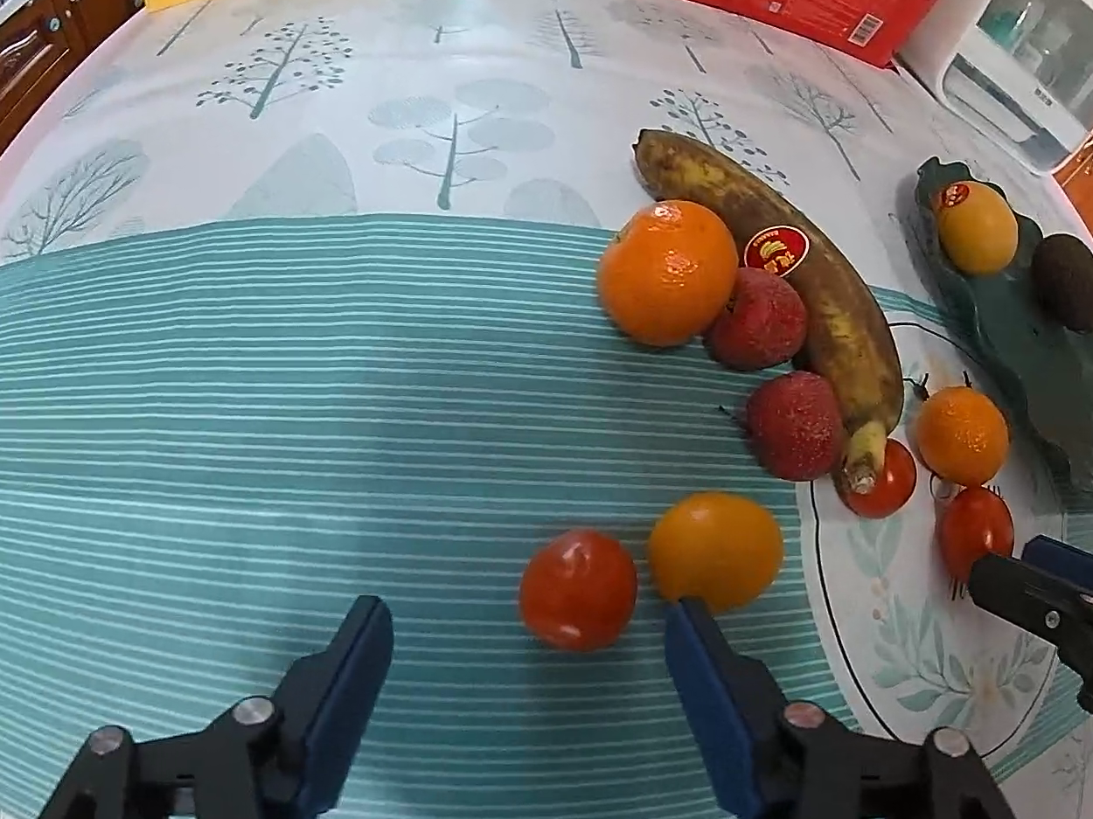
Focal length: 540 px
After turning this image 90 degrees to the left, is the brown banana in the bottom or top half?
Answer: Top
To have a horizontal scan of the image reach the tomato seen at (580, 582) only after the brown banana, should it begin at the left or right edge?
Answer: Right
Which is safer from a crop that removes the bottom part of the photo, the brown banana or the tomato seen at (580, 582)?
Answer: The brown banana
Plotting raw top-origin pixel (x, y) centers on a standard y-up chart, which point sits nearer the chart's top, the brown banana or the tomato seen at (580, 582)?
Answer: The tomato
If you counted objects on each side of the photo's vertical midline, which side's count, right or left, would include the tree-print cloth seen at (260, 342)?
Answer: Left
